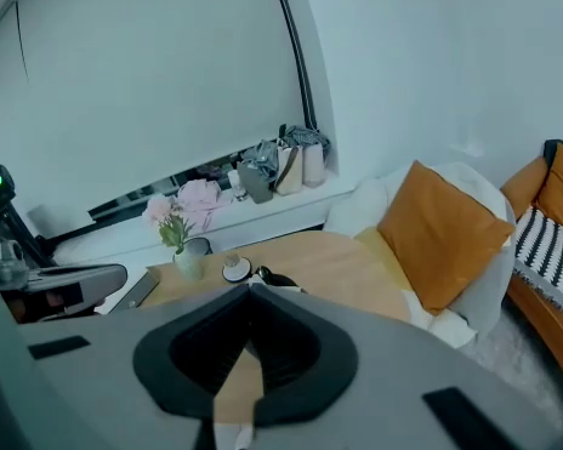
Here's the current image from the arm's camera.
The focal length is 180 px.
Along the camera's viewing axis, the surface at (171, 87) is 0.696 m out.
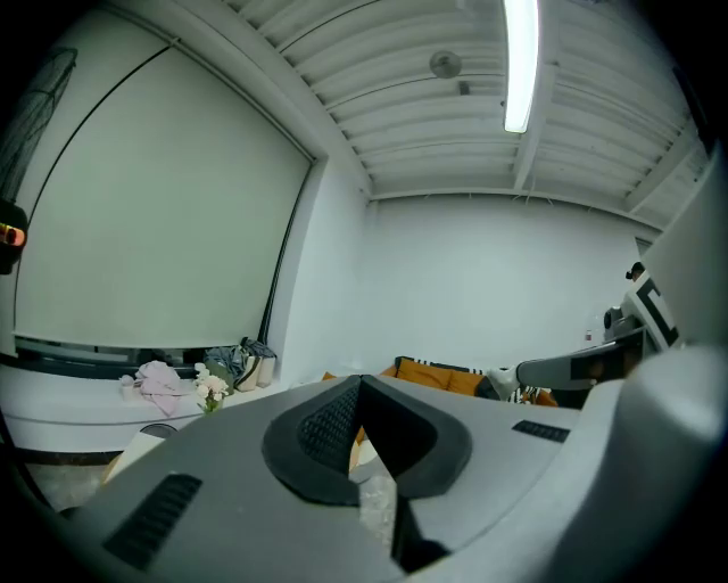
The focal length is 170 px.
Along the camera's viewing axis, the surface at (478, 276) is 1.604 m out.
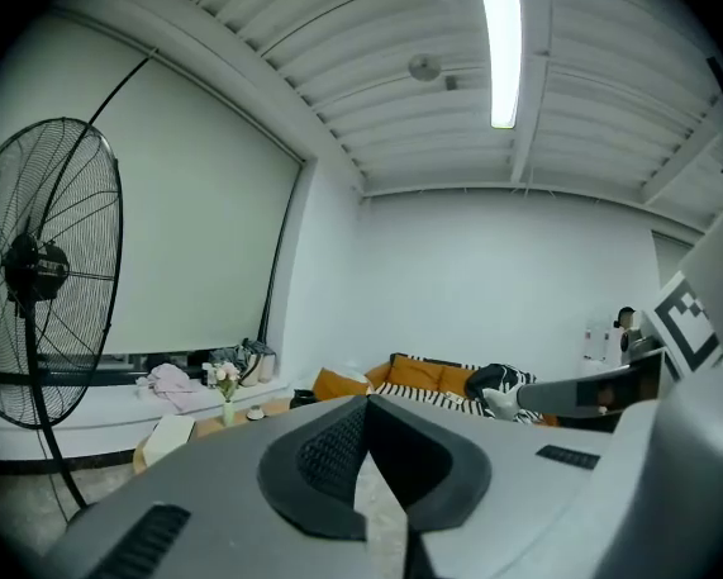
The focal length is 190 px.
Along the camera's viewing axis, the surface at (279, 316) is 1.569 m out.
